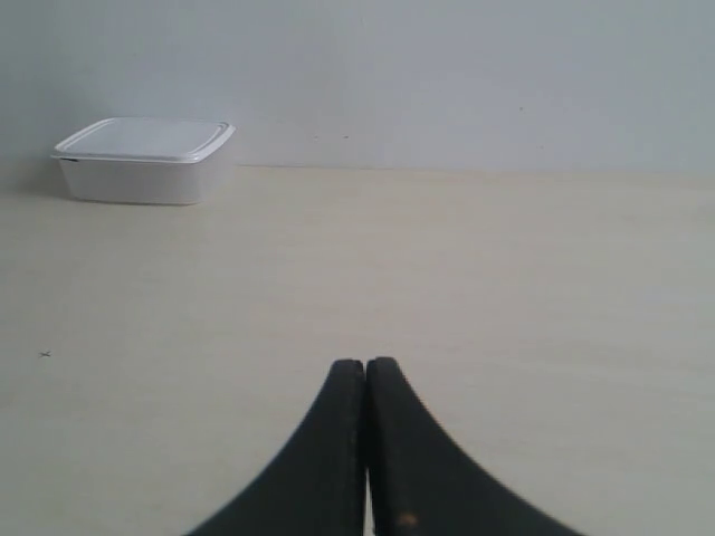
distance from the spot at (380, 105) to the white container seen at (145, 160) in cm? Digits only. Answer: 28.3
the spot at (24, 323) further from lens than the white container seen at (145, 160) Answer: No
Checking: how far is the spot at (318, 190) from my camera right now in cm? Digits only. Answer: 67.0
Let me know the depth of the spot at (40, 127). Report lengths in cm. Digits only. Answer: 75.8
Please report the distance between the lens and the spot at (641, 111). Report lengths in cm. Digits only. Answer: 64.8
quick q: the spot at (572, 426) farther from cam than the spot at (380, 105)? Answer: No
Say how far the spot at (24, 323) is from the spot at (40, 127). Report lengths in cm. Digits only. Answer: 40.7
